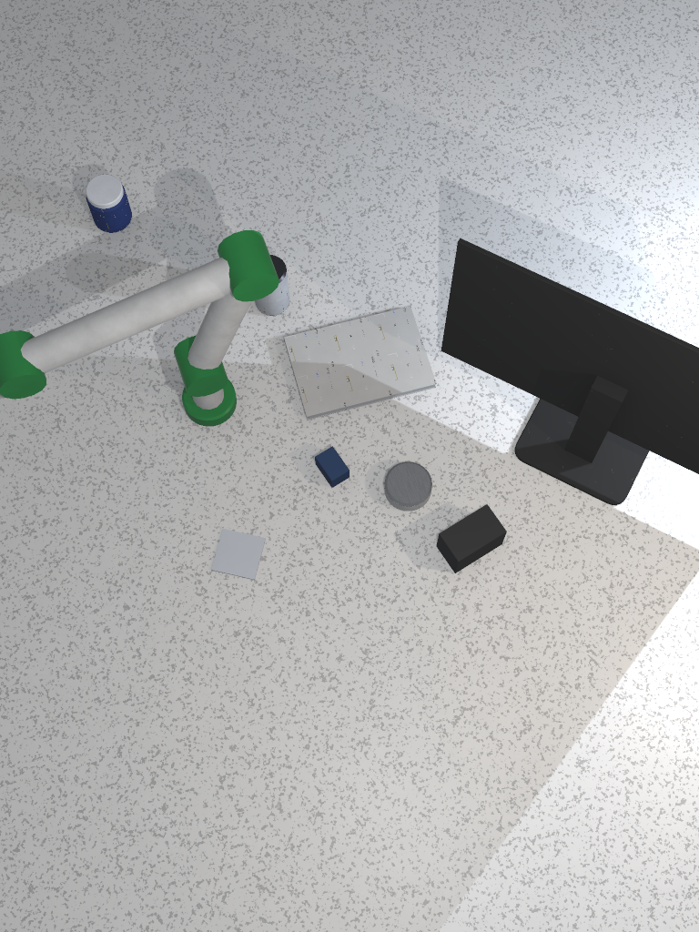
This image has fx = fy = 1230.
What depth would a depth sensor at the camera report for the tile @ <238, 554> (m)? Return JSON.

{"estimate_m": 2.18}

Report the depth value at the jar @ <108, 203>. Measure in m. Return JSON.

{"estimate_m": 2.33}

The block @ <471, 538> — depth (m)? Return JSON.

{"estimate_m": 2.12}

